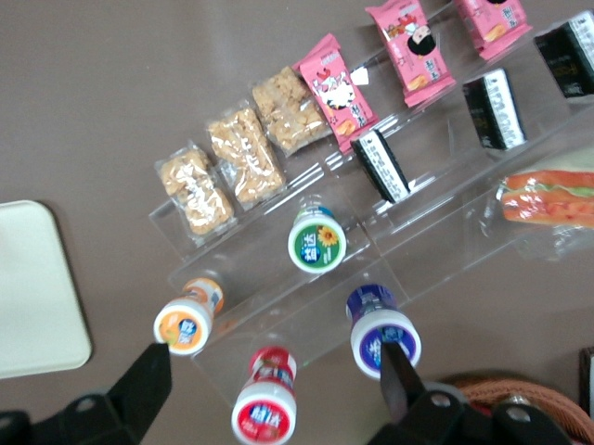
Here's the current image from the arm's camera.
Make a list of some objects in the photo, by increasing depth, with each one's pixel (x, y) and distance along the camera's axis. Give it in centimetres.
wrapped sandwich: [559, 190], 29.0 cm
pink snack packet: [493, 26], 39.3 cm
pink snack packet: [420, 67], 40.2 cm
pink snack packet: [324, 70], 40.4 cm
brown woven basket: [488, 391], 50.2 cm
clear plastic tray: [415, 244], 50.6 cm
white plastic board: [43, 329], 55.0 cm

